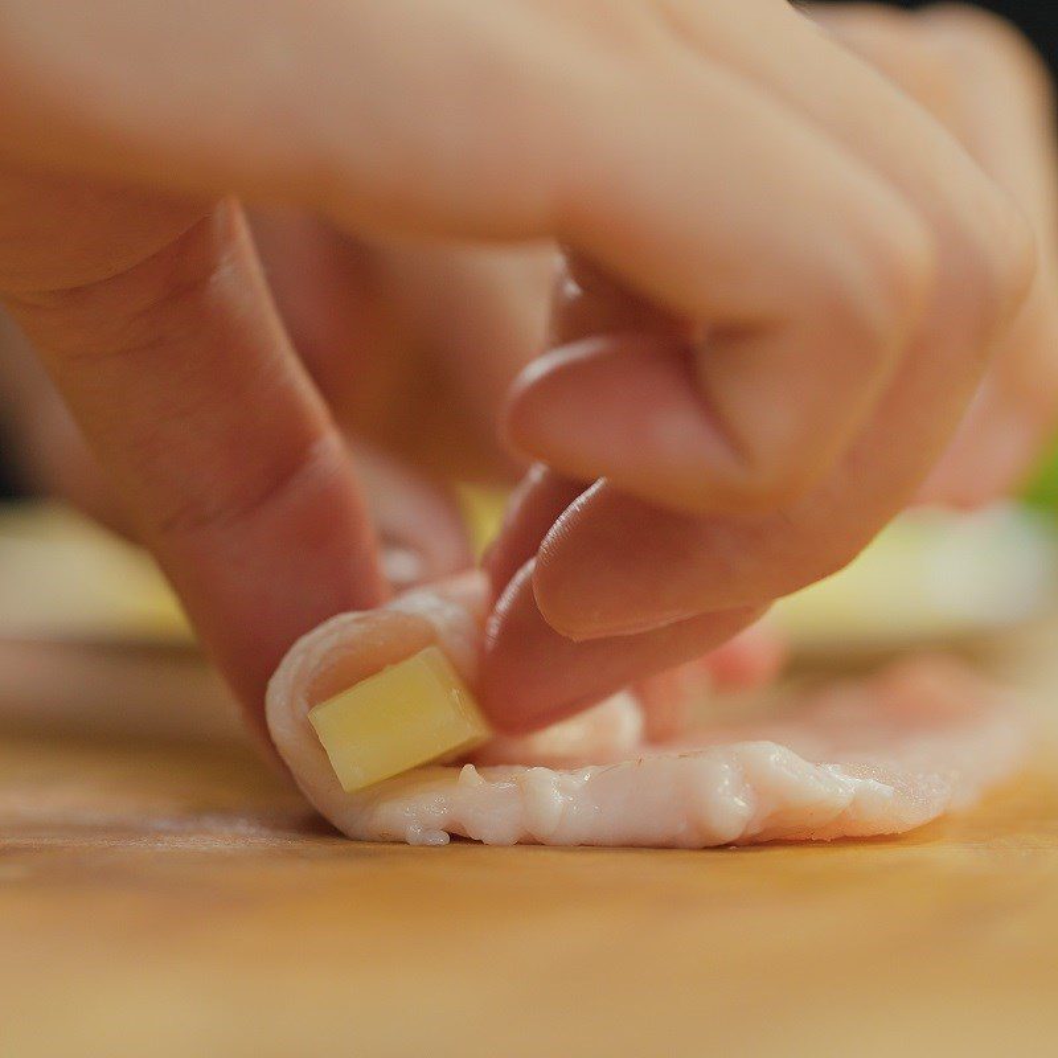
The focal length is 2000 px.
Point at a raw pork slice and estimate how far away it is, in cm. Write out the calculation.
Pixel: (671, 782)
Edges: (274, 734), (1015, 766)
Span in the image = √((1015 − 274)² + (766 − 734)²) = 742 px
Actual span ≈ 8.4 cm
Depth = focal length × actual span / span in the image = 2000 × 8.4 / 742 = 22.6 cm
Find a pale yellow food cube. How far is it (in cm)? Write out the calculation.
Pixel: (398, 720)
Edges: (324, 747), (471, 694)
Span in the image = √((471 − 324)² + (747 − 694)²) = 156 px
Actual span ≈ 1.7 cm
Depth = focal length × actual span / span in the image = 2000 × 1.7 / 156 = 21.8 cm
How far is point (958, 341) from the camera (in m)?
0.187
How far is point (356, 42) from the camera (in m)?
0.166
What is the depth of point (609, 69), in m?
0.170
